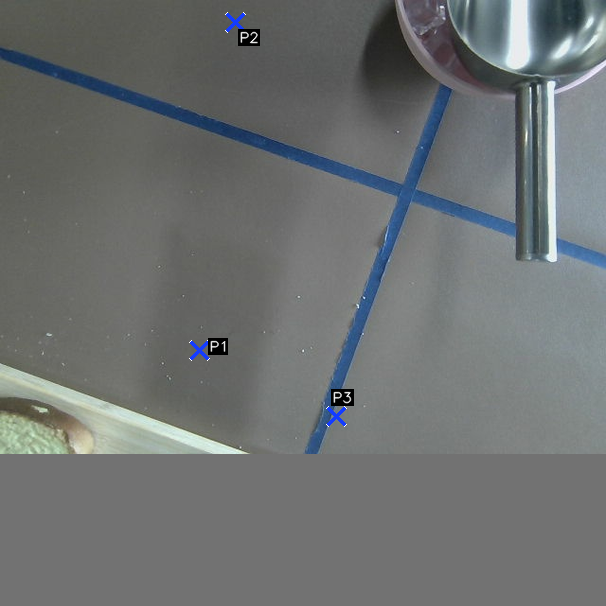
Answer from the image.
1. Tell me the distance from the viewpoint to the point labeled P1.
About 34.8 cm.
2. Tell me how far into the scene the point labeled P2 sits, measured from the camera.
That's 33.3 cm.
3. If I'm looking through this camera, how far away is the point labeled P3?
Approximately 34.7 cm.
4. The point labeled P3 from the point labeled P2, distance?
Around 31.7 cm, point to point.
